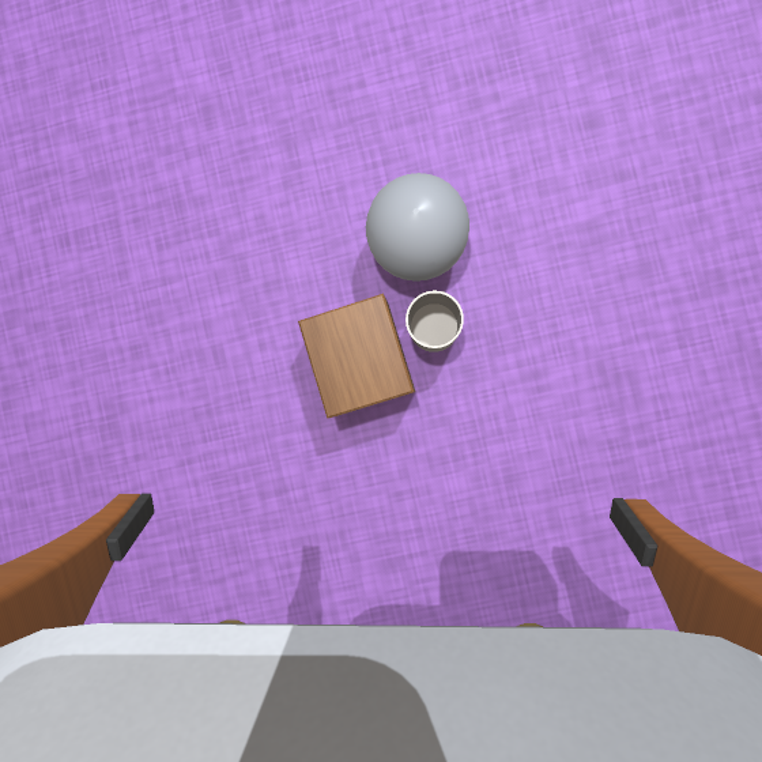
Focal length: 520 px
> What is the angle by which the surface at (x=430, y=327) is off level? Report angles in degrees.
approximately 0°
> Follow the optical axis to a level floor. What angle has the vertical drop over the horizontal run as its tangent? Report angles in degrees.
approximately 85°
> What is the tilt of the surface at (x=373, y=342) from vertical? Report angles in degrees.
approximately 90°
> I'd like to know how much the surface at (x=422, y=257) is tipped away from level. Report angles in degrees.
approximately 50°
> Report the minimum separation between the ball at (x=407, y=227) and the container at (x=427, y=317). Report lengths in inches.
approximately 0.3 inches
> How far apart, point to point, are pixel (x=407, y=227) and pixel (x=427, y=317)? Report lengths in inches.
approximately 2.6 inches
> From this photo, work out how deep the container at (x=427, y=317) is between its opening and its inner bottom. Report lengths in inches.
approximately 1.3 inches
